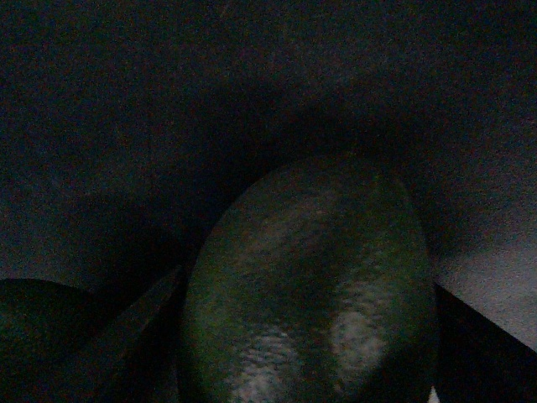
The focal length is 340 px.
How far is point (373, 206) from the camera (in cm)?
6.7
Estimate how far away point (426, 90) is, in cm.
9.5
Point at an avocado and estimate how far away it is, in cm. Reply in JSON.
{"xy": [310, 306], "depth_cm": 6.2}
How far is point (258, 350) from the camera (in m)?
0.06
